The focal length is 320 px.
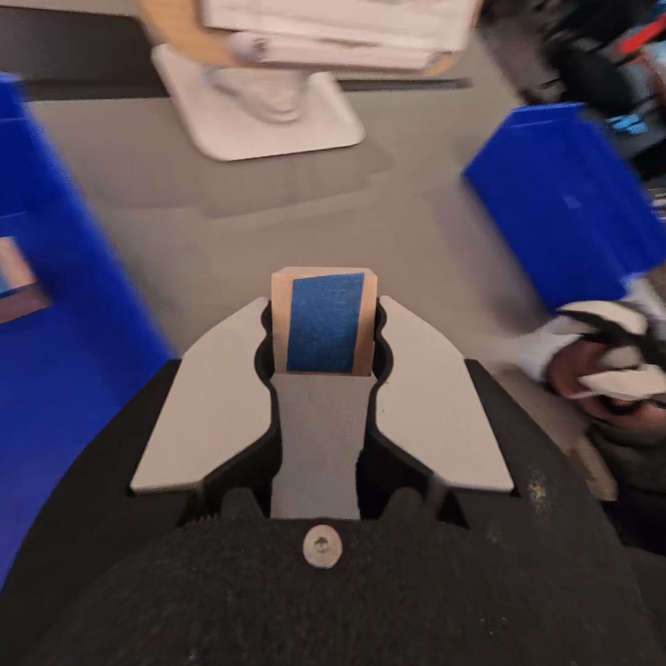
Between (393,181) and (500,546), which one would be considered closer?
(500,546)

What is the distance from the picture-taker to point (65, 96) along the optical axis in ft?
0.970

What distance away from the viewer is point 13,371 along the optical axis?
0.222 metres

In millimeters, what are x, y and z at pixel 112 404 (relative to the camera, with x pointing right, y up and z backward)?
(-165, -52, -239)

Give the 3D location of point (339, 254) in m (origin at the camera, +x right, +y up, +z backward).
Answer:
(0.008, 0.092, -0.366)

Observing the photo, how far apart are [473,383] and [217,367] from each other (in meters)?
0.069

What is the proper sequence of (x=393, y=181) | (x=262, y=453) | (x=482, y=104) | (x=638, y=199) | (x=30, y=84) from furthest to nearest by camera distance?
(x=482, y=104)
(x=638, y=199)
(x=393, y=181)
(x=30, y=84)
(x=262, y=453)

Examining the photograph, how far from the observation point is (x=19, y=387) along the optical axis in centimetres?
22.0

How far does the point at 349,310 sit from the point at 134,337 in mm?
217

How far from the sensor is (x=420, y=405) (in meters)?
0.079

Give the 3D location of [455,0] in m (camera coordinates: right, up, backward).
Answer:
(0.121, 0.329, -0.308)

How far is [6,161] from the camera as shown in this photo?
214 mm

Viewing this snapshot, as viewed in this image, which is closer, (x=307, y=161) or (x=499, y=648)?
(x=499, y=648)

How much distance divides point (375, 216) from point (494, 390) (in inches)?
14.31

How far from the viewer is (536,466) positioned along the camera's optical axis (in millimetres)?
66

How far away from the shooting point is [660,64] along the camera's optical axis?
47.11 inches

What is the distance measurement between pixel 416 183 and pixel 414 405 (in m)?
0.457

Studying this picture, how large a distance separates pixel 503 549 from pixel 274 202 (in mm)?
363

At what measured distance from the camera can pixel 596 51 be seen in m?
1.752

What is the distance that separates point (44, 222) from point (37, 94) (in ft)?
0.462

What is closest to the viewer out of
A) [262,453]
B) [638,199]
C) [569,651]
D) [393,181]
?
[569,651]

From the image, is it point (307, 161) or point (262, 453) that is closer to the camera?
point (262, 453)

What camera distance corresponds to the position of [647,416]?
34.7 centimetres
